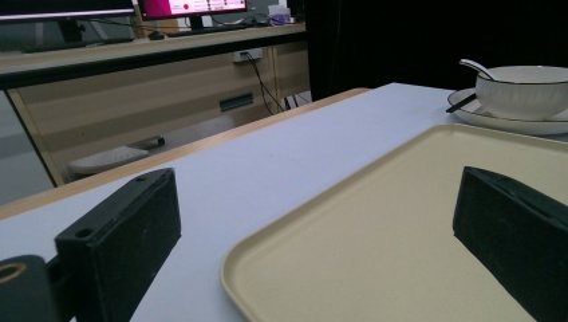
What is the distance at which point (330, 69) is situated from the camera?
146.3cm

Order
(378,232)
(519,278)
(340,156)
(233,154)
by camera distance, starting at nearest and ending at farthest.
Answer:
(519,278) < (378,232) < (340,156) < (233,154)

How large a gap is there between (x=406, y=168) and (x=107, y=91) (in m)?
1.28

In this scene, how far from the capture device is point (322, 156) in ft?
1.25

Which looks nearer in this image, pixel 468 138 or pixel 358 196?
pixel 358 196

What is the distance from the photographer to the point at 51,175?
1.15 meters

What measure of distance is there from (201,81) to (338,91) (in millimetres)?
681

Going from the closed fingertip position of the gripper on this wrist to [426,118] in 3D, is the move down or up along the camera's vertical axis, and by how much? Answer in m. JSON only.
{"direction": "up", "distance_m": 0.076}

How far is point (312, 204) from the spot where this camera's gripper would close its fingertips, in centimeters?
16.2

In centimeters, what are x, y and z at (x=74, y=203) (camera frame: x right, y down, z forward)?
(-24.0, 4.8, 33.0)

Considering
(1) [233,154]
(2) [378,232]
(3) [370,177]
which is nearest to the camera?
(2) [378,232]

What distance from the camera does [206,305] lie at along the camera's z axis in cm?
19.5

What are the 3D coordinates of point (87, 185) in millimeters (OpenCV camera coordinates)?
(-272, 34, 399)

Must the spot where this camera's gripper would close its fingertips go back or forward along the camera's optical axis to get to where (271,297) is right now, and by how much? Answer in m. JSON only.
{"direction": "forward", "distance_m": 0.081}

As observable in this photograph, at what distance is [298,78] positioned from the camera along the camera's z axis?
1732 mm

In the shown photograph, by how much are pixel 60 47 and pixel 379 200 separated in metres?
1.68

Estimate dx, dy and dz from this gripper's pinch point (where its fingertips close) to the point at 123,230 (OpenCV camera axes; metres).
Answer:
(-0.045, 0.008, -0.050)

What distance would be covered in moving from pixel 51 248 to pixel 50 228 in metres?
0.04

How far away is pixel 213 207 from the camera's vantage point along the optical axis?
29.8cm

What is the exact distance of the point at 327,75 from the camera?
59.16 inches

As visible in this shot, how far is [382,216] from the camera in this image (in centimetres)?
25.7

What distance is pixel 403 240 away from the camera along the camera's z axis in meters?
0.23

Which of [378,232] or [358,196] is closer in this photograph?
[378,232]

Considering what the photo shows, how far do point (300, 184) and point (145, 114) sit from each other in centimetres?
122.7

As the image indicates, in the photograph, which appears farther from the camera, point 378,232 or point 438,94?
point 438,94

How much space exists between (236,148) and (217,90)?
114.4 centimetres

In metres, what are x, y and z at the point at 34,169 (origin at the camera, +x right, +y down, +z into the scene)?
(-0.961, 0.032, 1.108)
